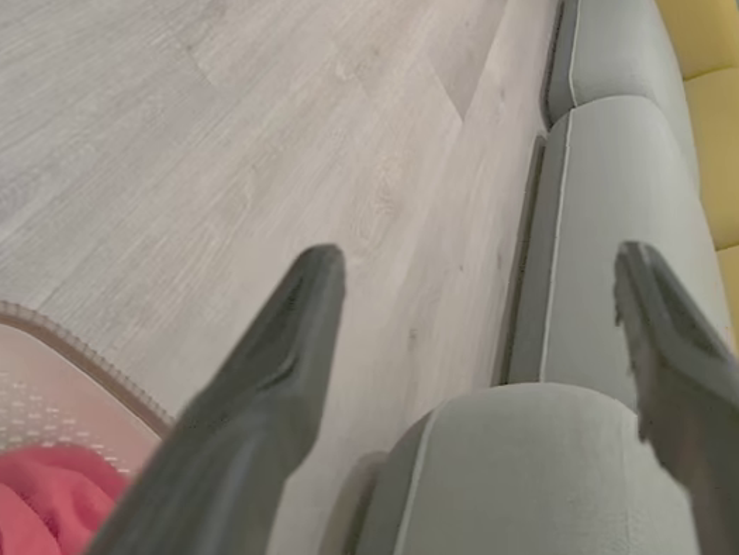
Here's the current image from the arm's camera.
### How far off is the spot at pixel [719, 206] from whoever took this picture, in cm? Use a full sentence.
Looking through the camera, the spot at pixel [719, 206] is about 210.9 cm away.

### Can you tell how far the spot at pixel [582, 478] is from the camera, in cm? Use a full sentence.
From the viewpoint of this photo, the spot at pixel [582, 478] is 66.0 cm away.

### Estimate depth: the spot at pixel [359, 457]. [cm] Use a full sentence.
The spot at pixel [359, 457] is at a depth of 89.1 cm.

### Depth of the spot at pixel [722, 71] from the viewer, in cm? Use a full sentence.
Seen from the camera, the spot at pixel [722, 71] lies at a depth of 277.6 cm.

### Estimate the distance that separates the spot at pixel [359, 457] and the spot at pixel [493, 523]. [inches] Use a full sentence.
The spot at pixel [359, 457] and the spot at pixel [493, 523] sit about 10.2 in from each other.

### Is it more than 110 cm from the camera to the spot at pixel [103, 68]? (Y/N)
N

